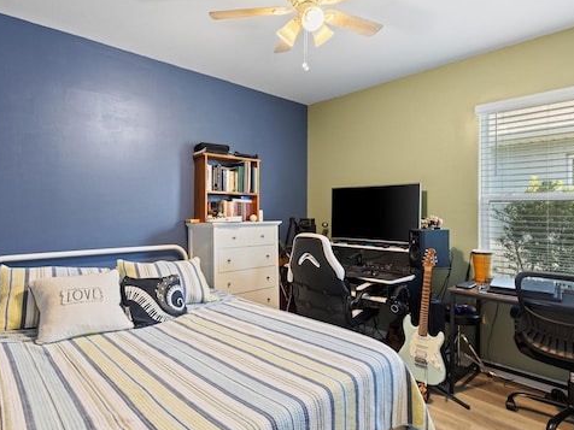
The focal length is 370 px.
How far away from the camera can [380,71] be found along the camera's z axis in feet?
11.4

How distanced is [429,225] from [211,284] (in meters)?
1.93

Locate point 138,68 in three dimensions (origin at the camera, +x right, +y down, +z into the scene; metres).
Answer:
(-1.24, -1.22, 2.96)

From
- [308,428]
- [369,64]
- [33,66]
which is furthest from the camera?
[369,64]

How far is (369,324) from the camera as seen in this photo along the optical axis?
391 cm

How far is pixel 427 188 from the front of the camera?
354 centimetres

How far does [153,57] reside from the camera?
303 centimetres

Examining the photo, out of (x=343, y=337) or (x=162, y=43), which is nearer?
(x=343, y=337)

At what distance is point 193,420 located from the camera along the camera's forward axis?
115 centimetres

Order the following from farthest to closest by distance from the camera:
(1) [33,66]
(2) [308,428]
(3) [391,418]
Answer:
(1) [33,66]
(3) [391,418]
(2) [308,428]

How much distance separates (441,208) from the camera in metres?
3.46

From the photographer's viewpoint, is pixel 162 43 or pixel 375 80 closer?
pixel 162 43

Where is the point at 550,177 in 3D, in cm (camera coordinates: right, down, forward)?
(195, -28, 294)

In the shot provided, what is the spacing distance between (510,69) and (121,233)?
3342 mm

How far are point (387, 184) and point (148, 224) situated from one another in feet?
7.44

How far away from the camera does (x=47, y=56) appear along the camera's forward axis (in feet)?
8.12

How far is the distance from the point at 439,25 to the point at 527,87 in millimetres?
901

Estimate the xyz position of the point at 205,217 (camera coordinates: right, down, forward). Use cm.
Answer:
(-74, 2, 325)

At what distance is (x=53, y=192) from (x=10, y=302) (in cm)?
86

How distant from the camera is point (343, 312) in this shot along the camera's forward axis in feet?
8.98

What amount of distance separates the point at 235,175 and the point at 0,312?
213cm

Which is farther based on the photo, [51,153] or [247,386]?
[51,153]

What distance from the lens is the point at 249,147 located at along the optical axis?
3.82 m
